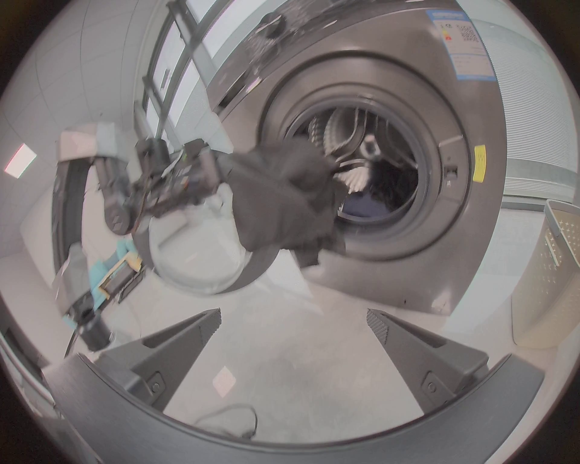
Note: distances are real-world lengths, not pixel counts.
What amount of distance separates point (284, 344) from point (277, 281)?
0.33 meters

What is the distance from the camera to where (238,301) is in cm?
78.4

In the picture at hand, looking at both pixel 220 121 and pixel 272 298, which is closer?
pixel 220 121

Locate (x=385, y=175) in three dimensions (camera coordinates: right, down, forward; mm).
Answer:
(321, -189, 462)

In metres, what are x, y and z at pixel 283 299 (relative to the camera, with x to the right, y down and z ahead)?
(-0.033, 0.315, 0.689)

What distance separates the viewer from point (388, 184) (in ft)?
1.29

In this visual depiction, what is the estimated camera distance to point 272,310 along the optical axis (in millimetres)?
655

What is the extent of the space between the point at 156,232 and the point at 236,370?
0.57 meters

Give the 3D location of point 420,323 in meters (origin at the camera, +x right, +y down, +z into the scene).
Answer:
(0.410, 0.294, 0.360)

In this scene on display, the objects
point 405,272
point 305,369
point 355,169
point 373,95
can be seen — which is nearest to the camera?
point 373,95

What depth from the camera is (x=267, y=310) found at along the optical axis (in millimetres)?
669

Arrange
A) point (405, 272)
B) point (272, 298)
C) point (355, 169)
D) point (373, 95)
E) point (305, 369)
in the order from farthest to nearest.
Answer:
point (272, 298) → point (355, 169) → point (305, 369) → point (405, 272) → point (373, 95)

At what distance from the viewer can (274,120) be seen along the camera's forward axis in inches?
11.51

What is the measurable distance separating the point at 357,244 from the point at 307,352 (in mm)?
403

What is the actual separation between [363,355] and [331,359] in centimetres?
10.1

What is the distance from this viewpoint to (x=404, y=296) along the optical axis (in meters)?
0.38

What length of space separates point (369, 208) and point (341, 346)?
1.461 feet

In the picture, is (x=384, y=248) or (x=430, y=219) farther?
(x=384, y=248)

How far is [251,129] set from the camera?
0.33m

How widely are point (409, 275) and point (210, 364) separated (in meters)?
0.82

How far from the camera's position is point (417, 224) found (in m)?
0.25

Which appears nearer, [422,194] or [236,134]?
[422,194]

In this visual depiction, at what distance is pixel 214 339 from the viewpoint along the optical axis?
24.32 inches
